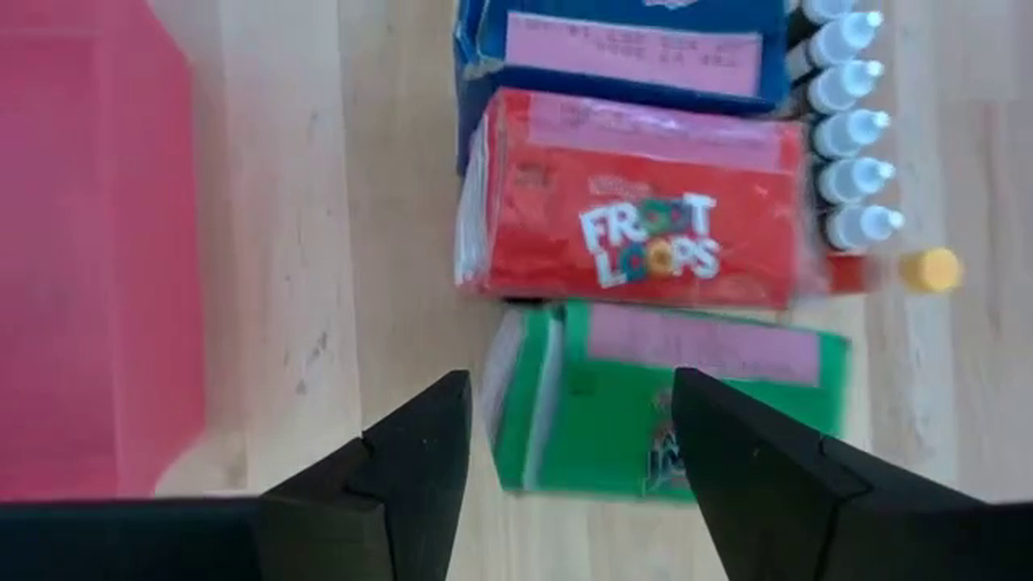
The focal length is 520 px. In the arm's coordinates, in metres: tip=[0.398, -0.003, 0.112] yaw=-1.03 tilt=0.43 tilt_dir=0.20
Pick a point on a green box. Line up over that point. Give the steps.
Green box: pixel (670, 422)
Going straight down, the gripper lands at: (569, 386)
Gap right in the picture ≈ 0.021 m
Gap up in the picture ≈ -0.007 m
Picture right, in the arm's axes = (cos(yaw), sin(yaw)) = (cos(-1.03), sin(-1.03)) = (0.515, -0.857)
Picture up, in the arm's axes = (-sin(yaw), cos(yaw)) = (0.857, 0.515)
Move = gap right × picture right + gap up × picture up = 0.021 × (0.515, -0.857) + (-0.007) × (0.857, 0.515) = (0.005, -0.022) m
Target = tip + move = (0.398, -0.003) + (0.005, -0.022) = (0.403, -0.025) m
Distance to move = √(0.005² + (-0.022)²) = 0.023 m
Lined up before the move (within 0.02 m)? 0.023 ≥ 0.02, so no
